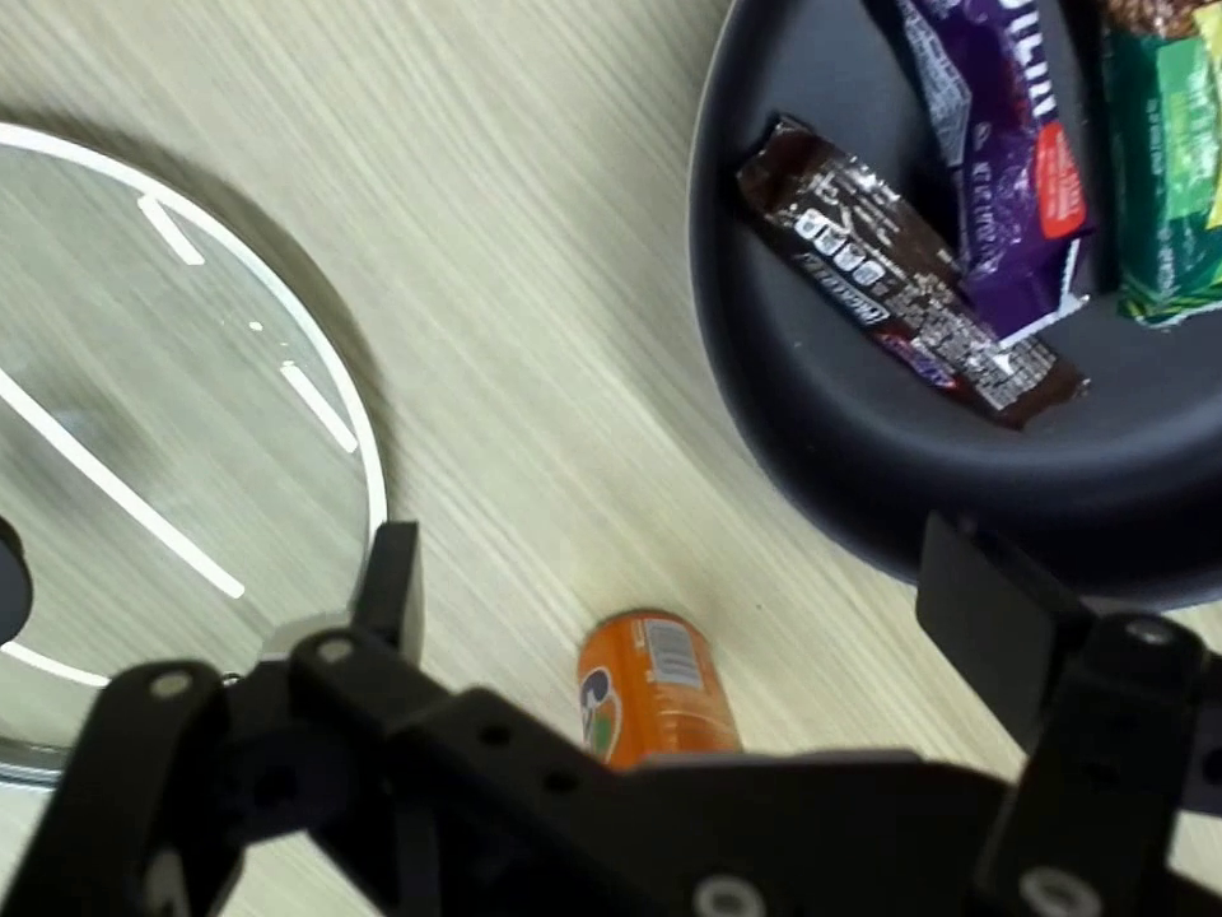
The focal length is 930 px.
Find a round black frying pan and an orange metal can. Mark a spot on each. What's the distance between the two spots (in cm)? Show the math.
Round black frying pan: at (1175, 406), depth ~ 33.2 cm
Orange metal can: at (656, 696), depth ~ 32.8 cm
Gap in the image plane ~ 21.3 cm
Depth gap = 33.2 - 32.8 = 0.4 cm
Distance = sqrt(gap in the image plane**2 + depth gap**2) = sqrt(21.3**2 + 0.4**2) = 21.3 cm
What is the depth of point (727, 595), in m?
0.377
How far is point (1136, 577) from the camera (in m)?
0.317
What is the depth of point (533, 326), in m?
0.331
